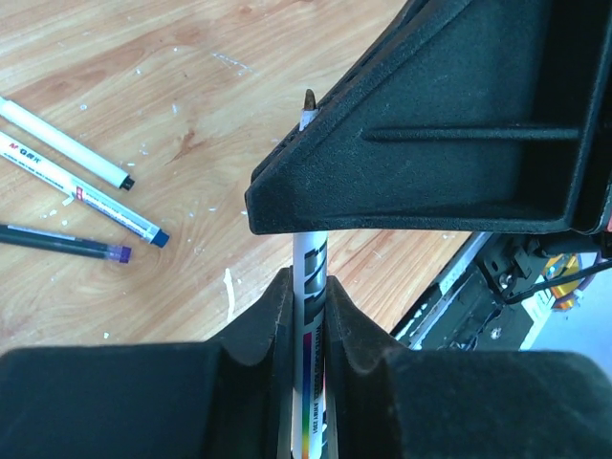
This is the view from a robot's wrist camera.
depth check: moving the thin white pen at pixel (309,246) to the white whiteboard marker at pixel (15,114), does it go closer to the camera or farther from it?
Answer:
Farther
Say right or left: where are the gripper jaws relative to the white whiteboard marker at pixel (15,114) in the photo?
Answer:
Right
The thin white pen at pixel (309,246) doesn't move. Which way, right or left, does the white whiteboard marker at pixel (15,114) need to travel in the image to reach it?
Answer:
Right
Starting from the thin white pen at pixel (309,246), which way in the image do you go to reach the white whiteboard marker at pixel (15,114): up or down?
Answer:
Up
